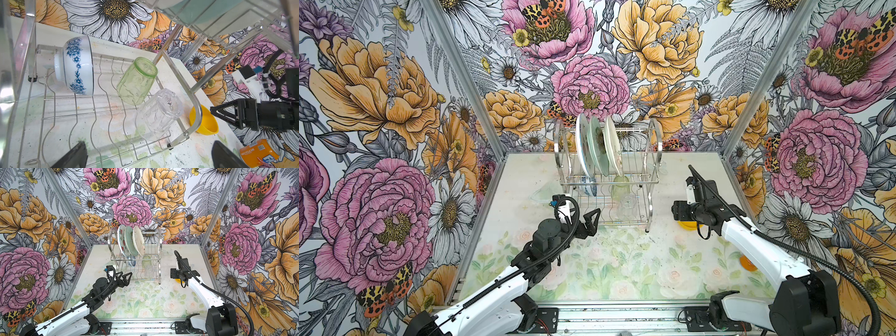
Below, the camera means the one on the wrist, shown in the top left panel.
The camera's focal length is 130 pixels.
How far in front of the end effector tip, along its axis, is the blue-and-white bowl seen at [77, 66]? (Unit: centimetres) Roughly 13.7 centimetres
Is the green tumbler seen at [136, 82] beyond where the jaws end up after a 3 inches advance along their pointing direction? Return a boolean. True
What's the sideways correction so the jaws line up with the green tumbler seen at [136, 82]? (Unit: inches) Left 1.1 inches
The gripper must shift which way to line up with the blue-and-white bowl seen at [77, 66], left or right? Left
